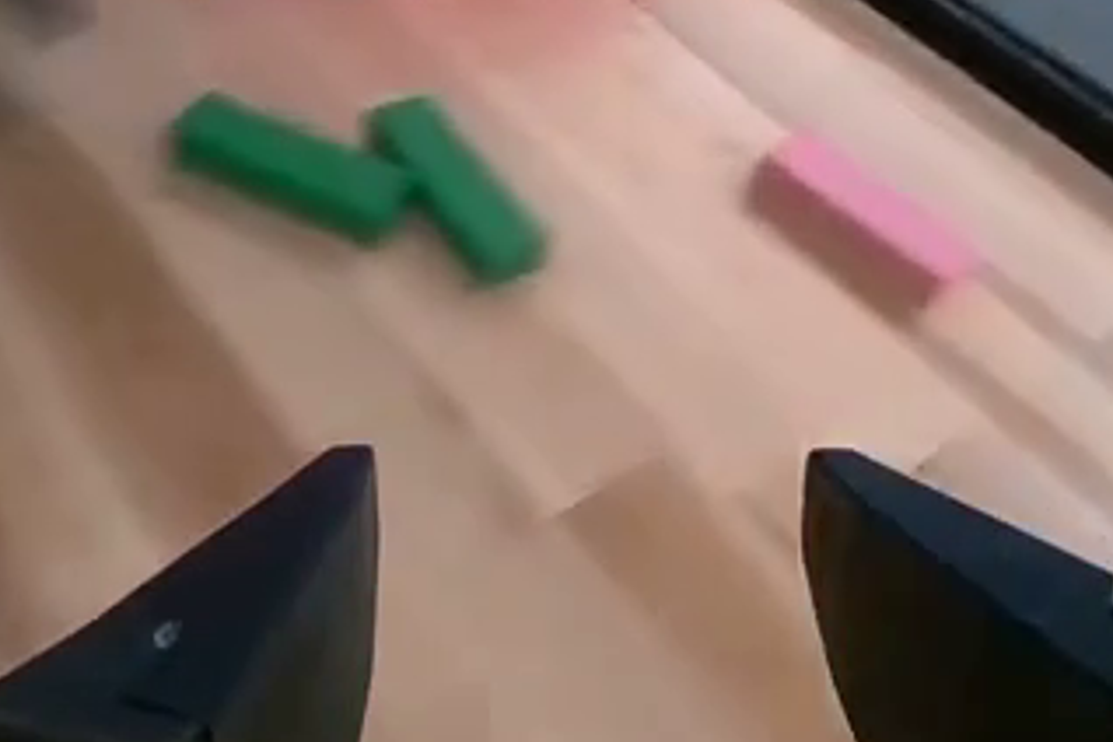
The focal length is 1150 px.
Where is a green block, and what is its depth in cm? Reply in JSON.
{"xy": [236, 145], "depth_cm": 35.1}
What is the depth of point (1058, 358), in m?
0.36
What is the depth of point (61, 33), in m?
0.40
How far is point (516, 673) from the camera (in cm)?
26.6
